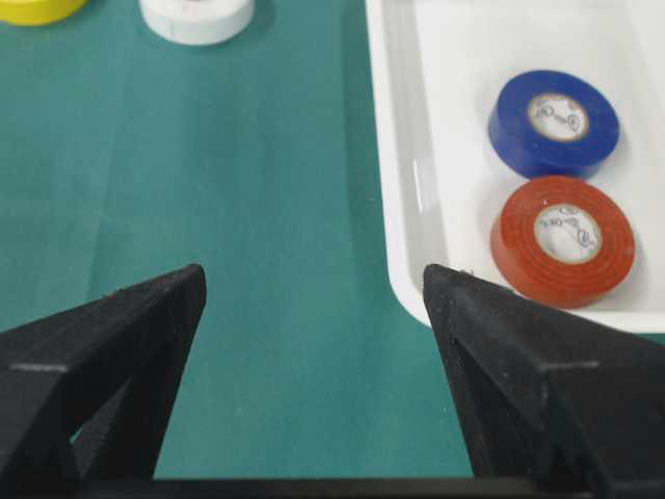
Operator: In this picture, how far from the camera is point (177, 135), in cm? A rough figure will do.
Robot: 39cm
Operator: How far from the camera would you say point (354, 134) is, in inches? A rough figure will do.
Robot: 16in
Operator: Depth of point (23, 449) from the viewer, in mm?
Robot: 79mm
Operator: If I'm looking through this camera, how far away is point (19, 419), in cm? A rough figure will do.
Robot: 8cm
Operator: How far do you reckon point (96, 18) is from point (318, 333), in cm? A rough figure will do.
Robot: 26cm
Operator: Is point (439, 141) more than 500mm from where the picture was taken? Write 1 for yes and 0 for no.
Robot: 0
